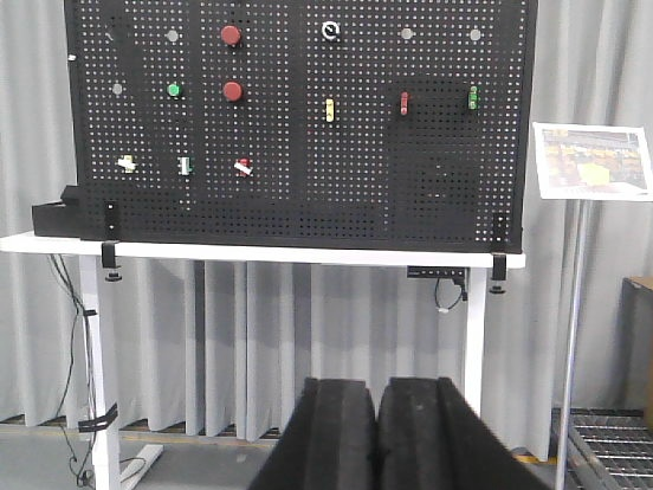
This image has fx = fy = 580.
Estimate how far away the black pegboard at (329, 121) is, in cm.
126.4
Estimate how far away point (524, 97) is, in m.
1.252
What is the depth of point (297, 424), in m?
0.098
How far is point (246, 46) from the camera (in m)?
1.249
